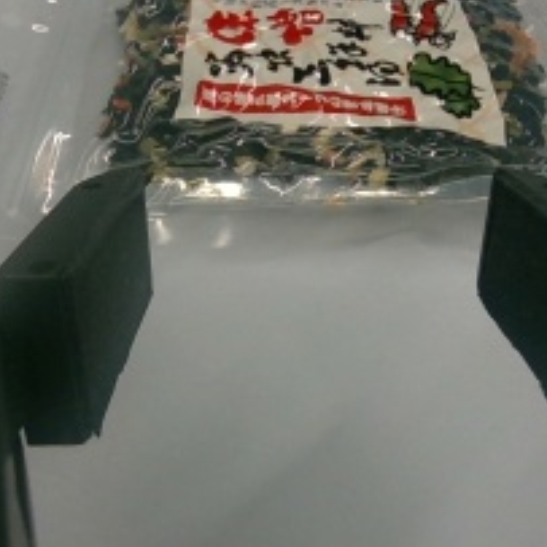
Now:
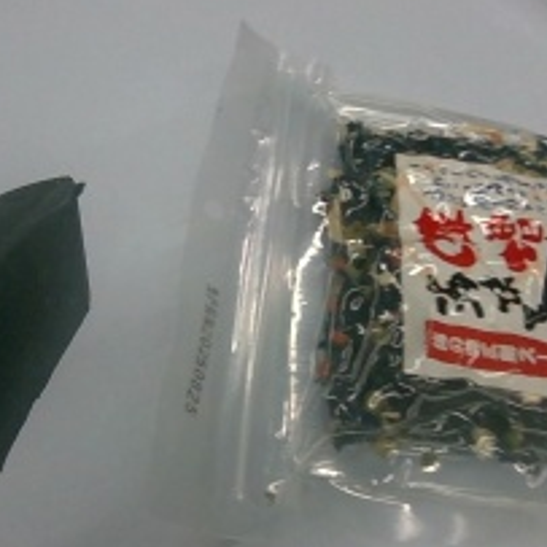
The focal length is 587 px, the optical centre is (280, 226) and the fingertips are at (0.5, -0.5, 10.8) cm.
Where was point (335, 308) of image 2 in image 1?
[122, 85]
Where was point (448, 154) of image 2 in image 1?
out of view
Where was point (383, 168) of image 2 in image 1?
out of view
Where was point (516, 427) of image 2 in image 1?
[273, 148]
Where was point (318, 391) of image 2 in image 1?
[98, 141]
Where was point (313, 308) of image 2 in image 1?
[102, 86]
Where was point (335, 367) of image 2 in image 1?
[115, 125]
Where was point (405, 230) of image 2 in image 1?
[192, 25]
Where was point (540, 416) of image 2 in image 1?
[296, 139]
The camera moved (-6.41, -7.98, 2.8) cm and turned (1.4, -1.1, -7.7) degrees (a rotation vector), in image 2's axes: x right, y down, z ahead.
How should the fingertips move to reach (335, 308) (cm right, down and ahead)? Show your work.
In image 1: (122, 85)
Lens distortion: small
Corrected for the turn = (122, 85) rotated by (-1.4, 1.1, 7.7) degrees = (154, 82)
Disparity in y = 82 − 308 = -226 px
Pixels from centre = 82 − 226 = -144 px
Depth = (focal length × move down − pixels from centre × move ahead) ÷ disparity = (587 × (-7.98) − (-144) × 2.8) ÷ (-226) = (-4684.26 − (-403.2)) ÷ (-226) = -4281.06 ÷ (-226) = 18.9 cm
Right of the camera = (x − centre x) × depth ÷ focal length = (335 − 280) × 18.9 ÷ 587 = 1.8 cm
Down from the camera = (y − centre y) × depth ÷ focal length = (308 − 226) × 18.9 ÷ 587 = 2.6 cm
From the fingertips = (right, down, depth) − fingertips = (1.8, 2.6, 18.9) − (0.5, -0.5, 10.8) = (1.3, 3.1, 8.1) cm
If I closed now, would that point be between the fingertips? no
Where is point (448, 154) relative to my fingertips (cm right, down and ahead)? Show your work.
In image 1: out of view, so can't triangulate
Estimated depth ≈ 23.8 cm
Right of the camera = (x − centre x) × depth ÷ focal length = (448 − 280) × 23.8 ÷ 587 = 6.8 cm
Down from the camera = (y − centre y) × depth ÷ focal length = (154 − 226) × 23.8 ÷ 587 = -2.9 cm
From the fingertips = (right, down, depth) − fingertips = (6.8, -2.9, 23.8) − (0.5, -0.5, 10.8) = (6.3, -2.4, 13.0) cm
If I closed now, would that point be between the fingertips? no
